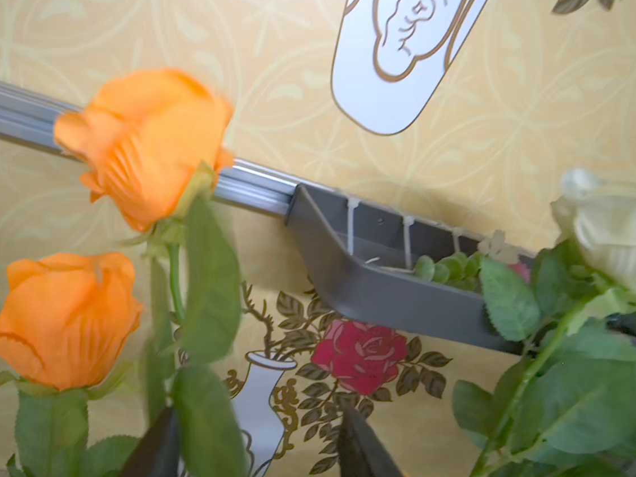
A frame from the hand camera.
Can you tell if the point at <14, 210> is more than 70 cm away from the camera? No
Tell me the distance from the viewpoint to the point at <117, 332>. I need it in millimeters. Around 150 mm
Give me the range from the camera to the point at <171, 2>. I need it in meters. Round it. Around 0.27 m
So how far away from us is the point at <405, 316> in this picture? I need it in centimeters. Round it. Around 25 cm
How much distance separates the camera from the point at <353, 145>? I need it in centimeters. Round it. Around 37 cm
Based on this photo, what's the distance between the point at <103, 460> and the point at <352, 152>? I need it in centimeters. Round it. Around 30 cm
